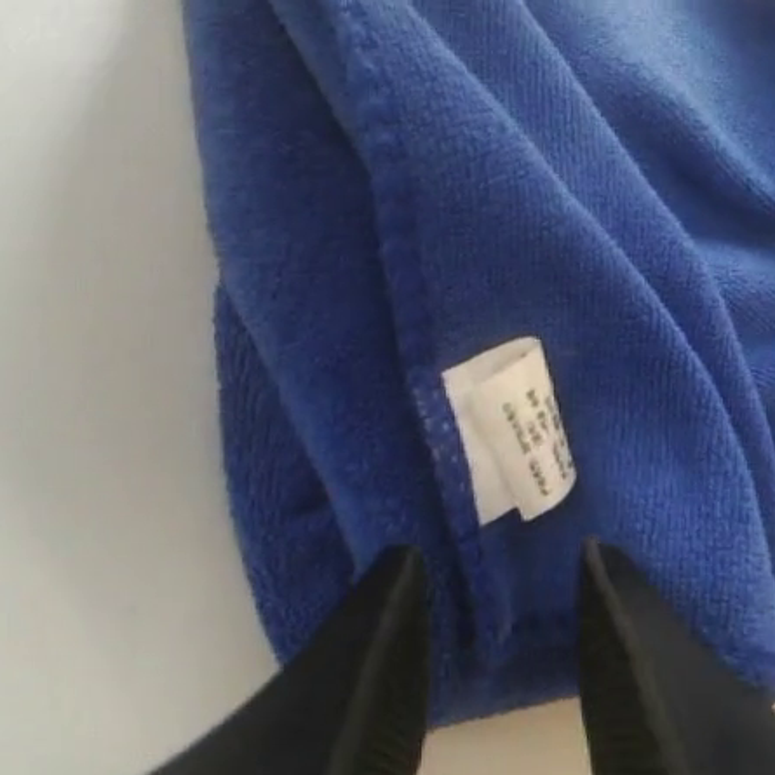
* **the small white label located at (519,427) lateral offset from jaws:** right by 0.3 cm
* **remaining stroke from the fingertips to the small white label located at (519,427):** 2.1 cm
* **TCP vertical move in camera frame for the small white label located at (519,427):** up
